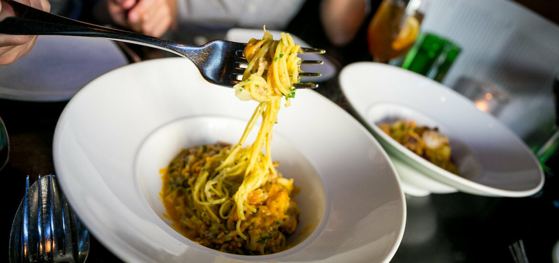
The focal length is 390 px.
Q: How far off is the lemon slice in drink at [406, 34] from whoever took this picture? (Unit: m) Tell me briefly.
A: The lemon slice in drink at [406, 34] has a depth from the camera of 0.543 m.
